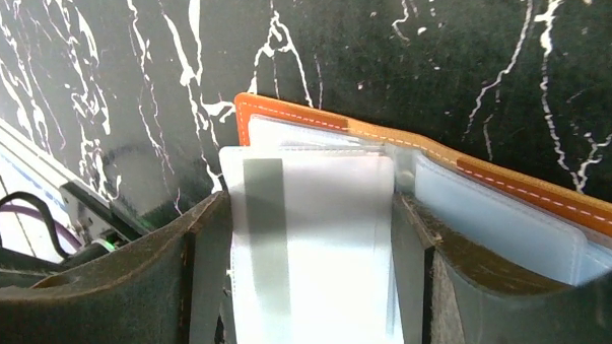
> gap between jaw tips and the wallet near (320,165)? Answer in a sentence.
Right now, the wallet near (320,165) is 0.6 inches from the gripper tips.
